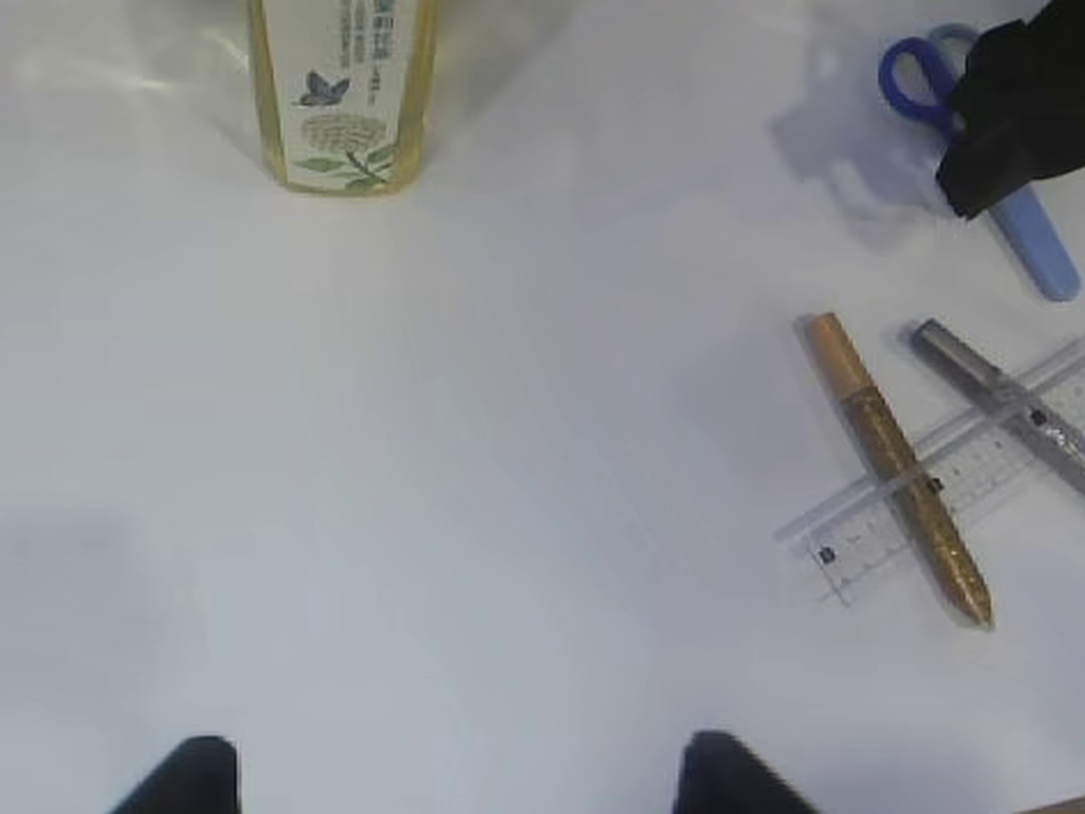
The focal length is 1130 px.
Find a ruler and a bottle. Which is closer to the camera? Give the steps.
Ruler: at (978, 461), depth ≈ 42.9 cm
Bottle: at (348, 86), depth ≈ 35.2 cm
Compare the depths: 35.2 < 42.9
Closer: bottle
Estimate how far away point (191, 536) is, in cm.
39.7
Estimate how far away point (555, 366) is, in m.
0.42
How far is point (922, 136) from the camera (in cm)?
45.7
